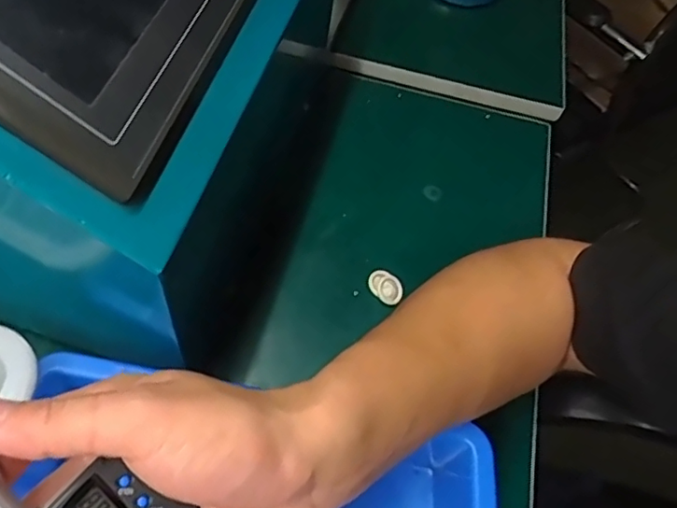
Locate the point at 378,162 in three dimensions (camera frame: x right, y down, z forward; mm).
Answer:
(33, -76, 466)

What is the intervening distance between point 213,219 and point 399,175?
0.511 ft

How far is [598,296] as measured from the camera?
309mm

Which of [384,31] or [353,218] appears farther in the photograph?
[384,31]

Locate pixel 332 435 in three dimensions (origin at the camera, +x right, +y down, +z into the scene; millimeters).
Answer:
(-3, 65, 206)

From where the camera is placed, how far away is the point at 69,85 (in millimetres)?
197

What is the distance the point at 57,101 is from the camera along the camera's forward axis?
0.19 meters

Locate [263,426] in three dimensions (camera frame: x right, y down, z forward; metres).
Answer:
(-0.026, 0.058, 0.192)

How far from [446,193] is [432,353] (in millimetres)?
223

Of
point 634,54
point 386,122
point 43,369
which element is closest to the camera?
point 43,369

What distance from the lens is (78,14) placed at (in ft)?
0.68

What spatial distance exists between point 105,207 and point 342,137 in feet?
0.97

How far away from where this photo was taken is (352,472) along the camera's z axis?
0.22 m

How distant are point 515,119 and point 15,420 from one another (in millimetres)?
472

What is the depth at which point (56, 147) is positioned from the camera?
0.635 ft

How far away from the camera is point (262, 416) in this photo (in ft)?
0.64

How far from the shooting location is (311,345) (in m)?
0.39

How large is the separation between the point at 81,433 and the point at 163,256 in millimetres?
72

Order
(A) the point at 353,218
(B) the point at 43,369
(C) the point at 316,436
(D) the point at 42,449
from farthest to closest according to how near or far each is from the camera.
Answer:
(A) the point at 353,218 → (B) the point at 43,369 → (C) the point at 316,436 → (D) the point at 42,449

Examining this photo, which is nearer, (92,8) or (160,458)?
(160,458)

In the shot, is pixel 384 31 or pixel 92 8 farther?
pixel 384 31

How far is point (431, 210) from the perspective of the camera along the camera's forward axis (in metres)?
0.45

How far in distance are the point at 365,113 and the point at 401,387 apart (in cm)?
31.1
